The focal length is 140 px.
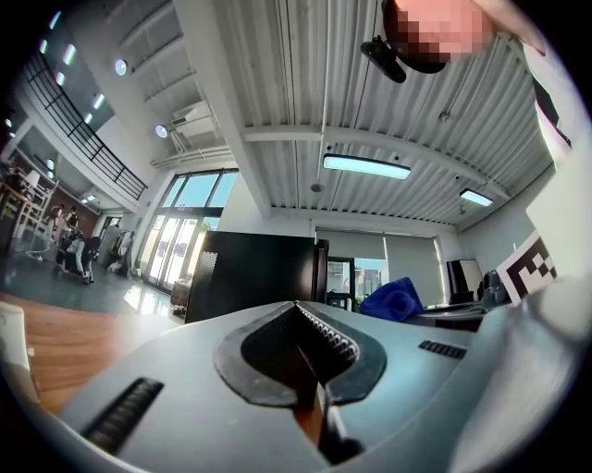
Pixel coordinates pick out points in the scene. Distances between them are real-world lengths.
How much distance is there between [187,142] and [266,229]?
5.148 meters

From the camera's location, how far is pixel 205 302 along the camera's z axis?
1.089ft

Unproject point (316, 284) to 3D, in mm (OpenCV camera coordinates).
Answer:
(54, 125, 339)

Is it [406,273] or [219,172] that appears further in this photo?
[219,172]

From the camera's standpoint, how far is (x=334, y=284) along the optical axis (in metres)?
3.055

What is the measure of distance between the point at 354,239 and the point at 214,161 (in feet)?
17.575

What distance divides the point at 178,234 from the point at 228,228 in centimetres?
211.3

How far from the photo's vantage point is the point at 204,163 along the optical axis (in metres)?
4.407

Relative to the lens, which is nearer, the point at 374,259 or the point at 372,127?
the point at 372,127

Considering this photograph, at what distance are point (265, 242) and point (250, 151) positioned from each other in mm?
1924

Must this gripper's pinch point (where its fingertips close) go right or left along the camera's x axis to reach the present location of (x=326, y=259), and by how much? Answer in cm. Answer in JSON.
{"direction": "right", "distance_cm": 7.5}

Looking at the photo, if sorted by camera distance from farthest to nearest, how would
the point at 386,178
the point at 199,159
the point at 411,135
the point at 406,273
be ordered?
the point at 199,159 → the point at 406,273 → the point at 386,178 → the point at 411,135

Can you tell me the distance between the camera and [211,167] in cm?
464.5

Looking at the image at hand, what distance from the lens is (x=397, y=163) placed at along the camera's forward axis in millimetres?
1793

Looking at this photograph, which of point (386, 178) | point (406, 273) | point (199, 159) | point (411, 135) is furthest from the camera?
point (199, 159)

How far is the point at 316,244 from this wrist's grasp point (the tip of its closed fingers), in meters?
0.281

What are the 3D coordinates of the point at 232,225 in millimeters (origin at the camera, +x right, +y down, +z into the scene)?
(-1560, -218, 3321)

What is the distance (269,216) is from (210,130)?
3.848 m

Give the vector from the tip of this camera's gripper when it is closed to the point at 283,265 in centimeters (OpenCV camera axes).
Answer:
(-3.9, 2.9, 25.3)

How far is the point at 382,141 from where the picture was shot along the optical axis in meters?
1.411

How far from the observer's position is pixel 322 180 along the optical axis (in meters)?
2.419

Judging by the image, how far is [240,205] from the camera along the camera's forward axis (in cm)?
352.2

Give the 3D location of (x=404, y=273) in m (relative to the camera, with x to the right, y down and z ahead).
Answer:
(2.788, 1.007, 2.973)

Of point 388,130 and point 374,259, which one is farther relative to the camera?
point 374,259

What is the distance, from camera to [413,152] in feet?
4.638

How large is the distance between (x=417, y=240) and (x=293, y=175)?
3.859 metres

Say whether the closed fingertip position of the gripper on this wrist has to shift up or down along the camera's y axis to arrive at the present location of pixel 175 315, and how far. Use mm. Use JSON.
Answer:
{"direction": "down", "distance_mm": 1501}
